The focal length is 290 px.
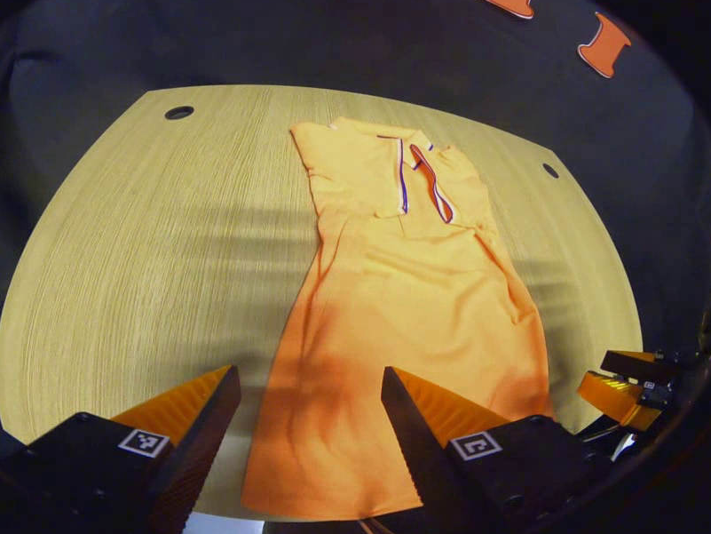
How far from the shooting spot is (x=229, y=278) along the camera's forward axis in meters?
0.26

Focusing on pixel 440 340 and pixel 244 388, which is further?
pixel 440 340

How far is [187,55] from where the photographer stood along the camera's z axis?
347 mm

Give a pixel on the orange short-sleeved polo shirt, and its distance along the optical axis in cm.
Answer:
(409, 323), 27.3 cm

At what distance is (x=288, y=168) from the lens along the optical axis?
0.35 m

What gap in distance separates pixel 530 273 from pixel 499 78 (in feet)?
1.60

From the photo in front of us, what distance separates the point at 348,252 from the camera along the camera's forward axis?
29.6 centimetres

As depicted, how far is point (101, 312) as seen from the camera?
195 millimetres

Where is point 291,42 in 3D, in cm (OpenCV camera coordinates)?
(-9.8, -48.7, 36.9)

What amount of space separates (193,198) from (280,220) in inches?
4.56

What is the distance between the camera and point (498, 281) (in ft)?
1.07

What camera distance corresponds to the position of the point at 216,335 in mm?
226

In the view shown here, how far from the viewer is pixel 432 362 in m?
0.26

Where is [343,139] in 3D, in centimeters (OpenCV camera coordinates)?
(-1.2, -22.0, 39.6)

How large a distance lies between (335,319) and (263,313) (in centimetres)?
6.7

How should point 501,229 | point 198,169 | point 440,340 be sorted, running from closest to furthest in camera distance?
point 440,340
point 198,169
point 501,229

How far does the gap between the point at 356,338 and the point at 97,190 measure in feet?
1.33

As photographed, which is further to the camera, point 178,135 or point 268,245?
point 178,135

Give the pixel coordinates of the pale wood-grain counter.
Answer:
[143,269]
